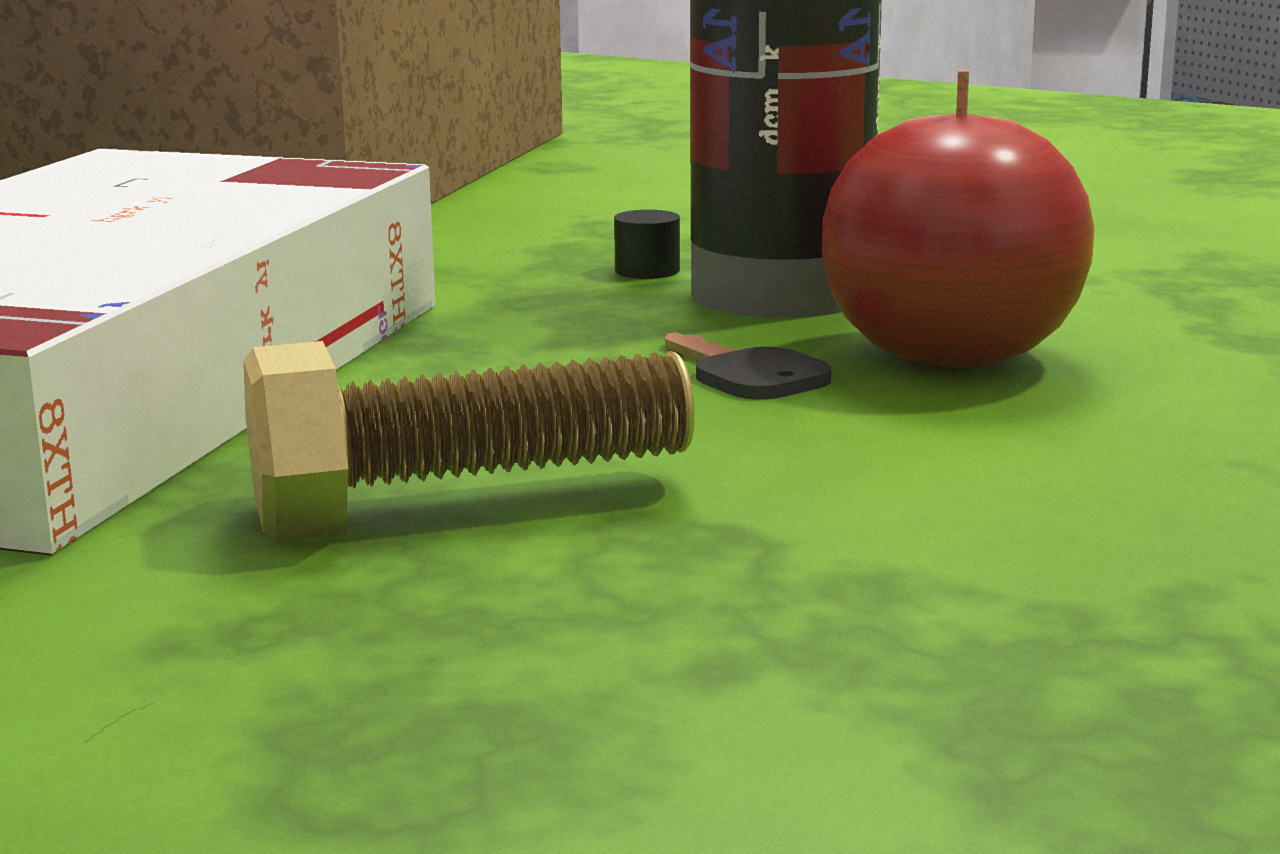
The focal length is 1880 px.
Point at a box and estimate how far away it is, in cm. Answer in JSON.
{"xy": [178, 310], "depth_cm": 36.3}
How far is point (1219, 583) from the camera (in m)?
0.314
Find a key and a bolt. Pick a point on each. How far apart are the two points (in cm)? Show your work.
Key: at (752, 368), depth ≈ 42.1 cm
Bolt: at (441, 425), depth ≈ 33.9 cm
Offset in the image plane ≈ 6.2 cm
Depth offset = 42.1 - 33.9 = 8.2 cm
Distance = √(offset in the image plane² + depth offset²) = √(6.2² + 8.2²) = 10.3 cm
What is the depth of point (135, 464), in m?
0.353
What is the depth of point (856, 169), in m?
0.417
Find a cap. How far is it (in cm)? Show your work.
Location: (647, 244)
Edge pixels: (646, 210), (646, 278)
Apparent size = 278 - 210 = 68 px
True size ≈ 1.9 cm
Depth = focal length × true size / apparent size = 1880 × 1.9 / 68 = 52.5 cm
